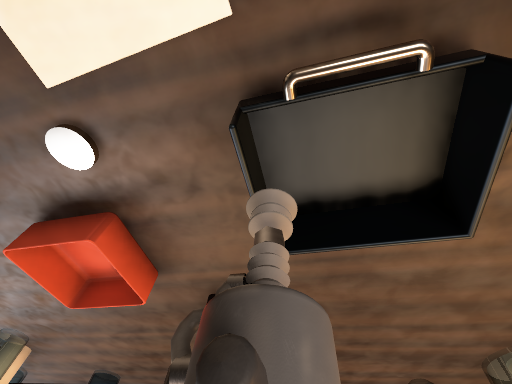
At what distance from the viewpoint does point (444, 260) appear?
0.320 meters

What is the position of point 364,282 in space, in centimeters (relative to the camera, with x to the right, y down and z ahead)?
(15.3, 12.8, 35.9)

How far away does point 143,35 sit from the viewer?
198 millimetres

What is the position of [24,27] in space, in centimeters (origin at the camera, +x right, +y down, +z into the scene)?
(-18.3, -13.0, 20.1)

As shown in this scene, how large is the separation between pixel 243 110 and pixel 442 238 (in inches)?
7.94

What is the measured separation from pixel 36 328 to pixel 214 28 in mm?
692

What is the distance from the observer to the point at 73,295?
0.378 m

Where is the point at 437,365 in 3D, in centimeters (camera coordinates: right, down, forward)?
(35.1, 33.5, 49.2)

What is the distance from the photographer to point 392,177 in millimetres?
247

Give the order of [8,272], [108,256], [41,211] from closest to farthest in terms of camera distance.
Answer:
[108,256] → [41,211] → [8,272]

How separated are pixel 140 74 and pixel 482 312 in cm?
54.2

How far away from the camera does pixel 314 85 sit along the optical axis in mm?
204

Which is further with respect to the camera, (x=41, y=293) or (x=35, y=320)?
(x=35, y=320)

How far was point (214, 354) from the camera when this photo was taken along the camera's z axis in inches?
1.83

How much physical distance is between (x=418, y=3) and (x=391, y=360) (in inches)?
22.78

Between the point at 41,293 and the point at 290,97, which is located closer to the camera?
the point at 290,97

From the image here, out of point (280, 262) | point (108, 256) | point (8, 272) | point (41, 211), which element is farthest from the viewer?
point (8, 272)

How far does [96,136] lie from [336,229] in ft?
0.846

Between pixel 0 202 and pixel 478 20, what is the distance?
517 millimetres

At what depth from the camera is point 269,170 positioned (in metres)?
0.254

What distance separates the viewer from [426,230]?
22.9 cm

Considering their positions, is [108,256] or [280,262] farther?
[108,256]

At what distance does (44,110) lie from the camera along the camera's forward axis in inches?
9.59
